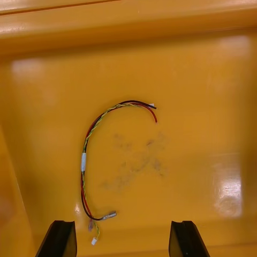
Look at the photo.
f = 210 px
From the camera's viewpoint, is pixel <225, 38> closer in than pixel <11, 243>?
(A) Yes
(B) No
A
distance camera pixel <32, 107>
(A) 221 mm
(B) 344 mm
A
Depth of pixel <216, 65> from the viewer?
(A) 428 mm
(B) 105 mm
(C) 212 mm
C
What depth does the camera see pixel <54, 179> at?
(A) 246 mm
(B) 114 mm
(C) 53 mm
A
